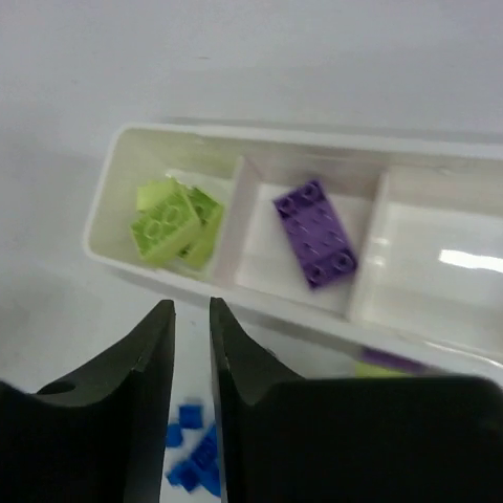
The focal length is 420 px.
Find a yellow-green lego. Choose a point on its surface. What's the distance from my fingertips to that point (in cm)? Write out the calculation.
Where the fingertips would meet: pixel (191, 308), depth ≈ 14.9 cm
Yellow-green lego: pixel (168, 227), depth ≈ 27.3 cm
Forward = object depth - fingertip depth = 27.3 - 14.9 = 12.4 cm
Right of the fingertips ≈ -2.0 cm
Down from the fingertips ≈ -3.7 cm
Total distance = √(forward² + right² + down²) = √(12.4² + (-2.0)² + (-3.7)²) = 13.1 cm
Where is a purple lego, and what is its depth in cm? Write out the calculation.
Pixel: (316, 236)
Edge pixels: (296, 190), (336, 279)
Size in pixels = √((336 - 296)² + (279 - 190)²) = 98 px
Real size ≈ 6.0 cm
Distance = focal length · real size / size in pixels = 420 · 6.0 / 98 = 25.7 cm
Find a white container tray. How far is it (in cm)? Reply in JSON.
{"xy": [440, 215], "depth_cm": 23.4}
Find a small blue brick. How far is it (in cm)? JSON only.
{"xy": [189, 413], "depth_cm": 28.5}
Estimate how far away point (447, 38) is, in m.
0.251
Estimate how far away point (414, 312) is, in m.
0.233
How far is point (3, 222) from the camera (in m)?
0.432
